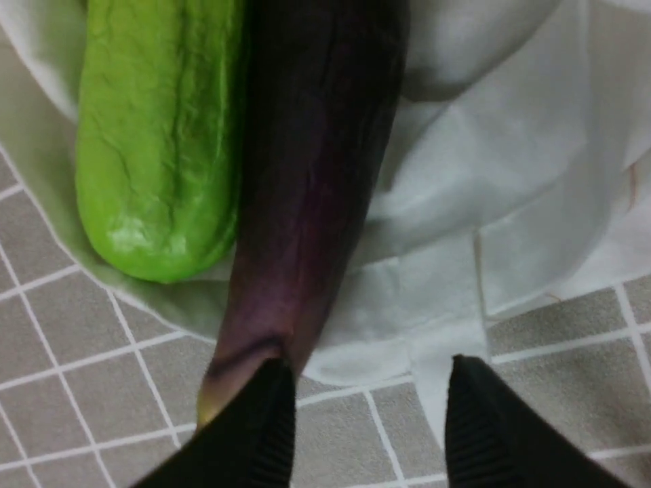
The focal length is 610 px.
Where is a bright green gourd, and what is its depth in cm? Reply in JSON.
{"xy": [157, 135], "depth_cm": 15.0}
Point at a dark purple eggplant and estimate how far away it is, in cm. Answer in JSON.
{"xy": [321, 169], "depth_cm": 15.2}
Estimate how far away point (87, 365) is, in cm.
25.8
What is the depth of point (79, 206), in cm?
15.8
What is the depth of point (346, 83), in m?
0.15
